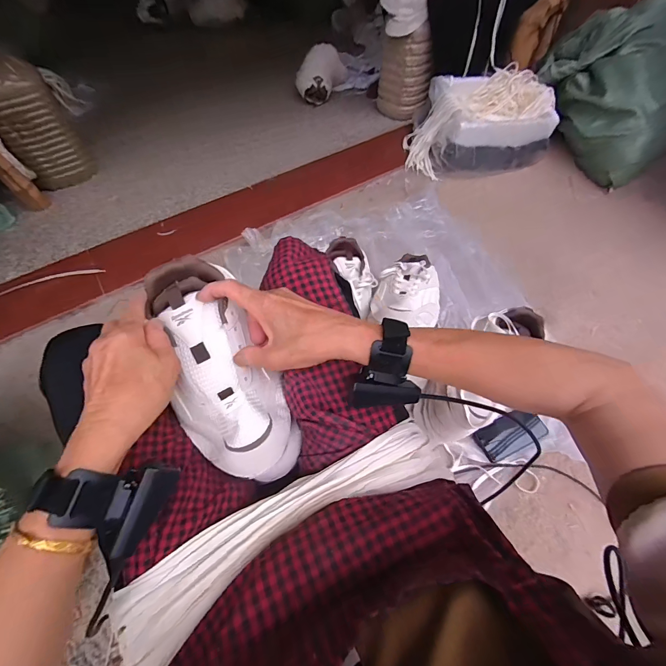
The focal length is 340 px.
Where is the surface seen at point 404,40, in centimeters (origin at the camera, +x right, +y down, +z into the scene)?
(23.1, -94.4, 110.6)

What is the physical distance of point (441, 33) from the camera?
1090mm

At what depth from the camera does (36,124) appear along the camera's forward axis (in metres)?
1.018

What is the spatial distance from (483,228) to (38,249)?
4.320 feet

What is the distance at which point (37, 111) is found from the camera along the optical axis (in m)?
0.999

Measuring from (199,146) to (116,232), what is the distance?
1.649ft

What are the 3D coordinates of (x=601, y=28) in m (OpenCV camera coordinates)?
(0.801, -0.909, 1.020)

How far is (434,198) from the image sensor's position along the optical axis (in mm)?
1052

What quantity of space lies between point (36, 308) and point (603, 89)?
1.696 metres

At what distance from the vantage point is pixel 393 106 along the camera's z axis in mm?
1273

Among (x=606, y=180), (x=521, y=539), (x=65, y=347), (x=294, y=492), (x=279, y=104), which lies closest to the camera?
(x=294, y=492)

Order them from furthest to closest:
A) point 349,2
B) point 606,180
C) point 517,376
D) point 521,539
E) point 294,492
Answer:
point 349,2
point 606,180
point 521,539
point 294,492
point 517,376

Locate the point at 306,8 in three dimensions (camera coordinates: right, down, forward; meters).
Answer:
(-0.151, -1.878, 1.989)

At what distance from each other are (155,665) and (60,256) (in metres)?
1.057

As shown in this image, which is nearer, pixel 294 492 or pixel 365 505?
pixel 365 505

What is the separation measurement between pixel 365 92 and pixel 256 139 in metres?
0.514

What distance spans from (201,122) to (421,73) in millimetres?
875

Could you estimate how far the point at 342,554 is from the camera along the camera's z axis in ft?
0.861

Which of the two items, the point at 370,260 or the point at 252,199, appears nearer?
the point at 370,260

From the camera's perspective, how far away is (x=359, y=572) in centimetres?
25.2

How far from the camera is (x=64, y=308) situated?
88.3 cm

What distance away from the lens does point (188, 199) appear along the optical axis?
1.092 metres

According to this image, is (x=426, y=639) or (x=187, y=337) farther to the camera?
(x=187, y=337)
